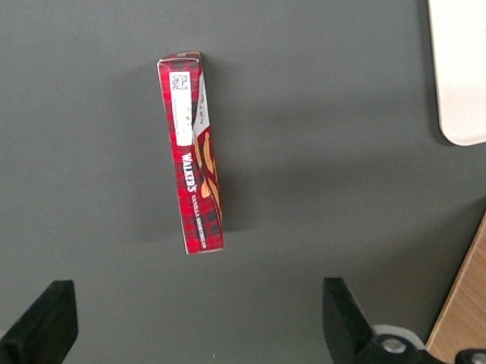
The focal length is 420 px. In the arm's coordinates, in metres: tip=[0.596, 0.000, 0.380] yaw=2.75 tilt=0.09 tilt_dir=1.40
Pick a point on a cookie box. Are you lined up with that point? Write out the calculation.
Cookie box: at (192, 152)
Spot straight below the gripper: (210, 112)
Gap right in the picture ≈ -0.017 m
Gap up in the picture ≈ -0.022 m
Picture right, in the arm's axes = (cos(yaw), sin(yaw)) = (cos(2.75), sin(2.75)) = (-0.924, 0.382)
Picture up, in the arm's axes = (-sin(yaw), cos(yaw)) = (-0.382, -0.924)
Move = gap right × picture right + gap up × picture up = -0.017 × (-0.924, 0.382) + (-0.022) × (-0.382, -0.924) = (0.024, 0.014) m
New position = tip + move = (0.596, 0.000) + (0.024, 0.014) = (0.620, 0.014) m
Distance to move = √(0.024² + 0.014²) = 0.028 m
Lined up (within 0.02 m)? 0.028 ≥ 0.02, so no
